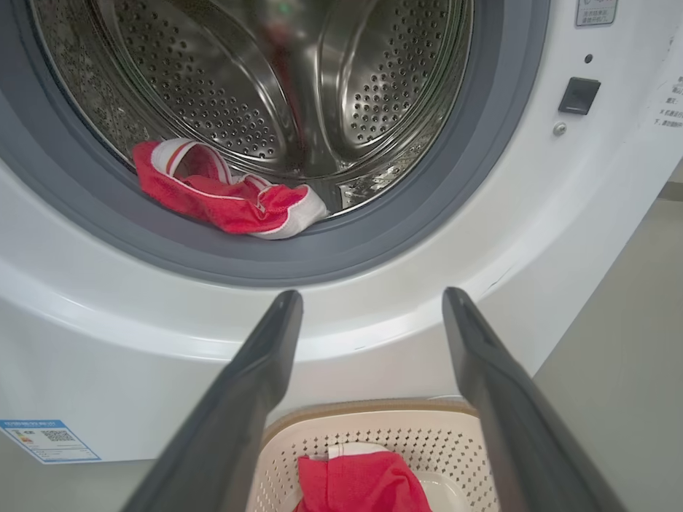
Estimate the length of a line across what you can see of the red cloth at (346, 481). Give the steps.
True size ≈ 14.0 cm
Edge pixels: (299, 481), (418, 481)
Size in pixels = 418 − 299 = 119 px
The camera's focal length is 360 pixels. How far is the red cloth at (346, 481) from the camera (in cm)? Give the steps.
Distance = focal length × true size ÷ size in pixels = 360 × 14.0 ÷ 119 = 42.4 cm
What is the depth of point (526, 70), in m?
0.220
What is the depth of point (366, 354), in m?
0.357
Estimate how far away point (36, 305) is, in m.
0.264
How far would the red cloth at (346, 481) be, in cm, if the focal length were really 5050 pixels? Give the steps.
Distance = focal length × true size ÷ size in pixels = 5050 × 14.0 ÷ 119 = 594.1 cm
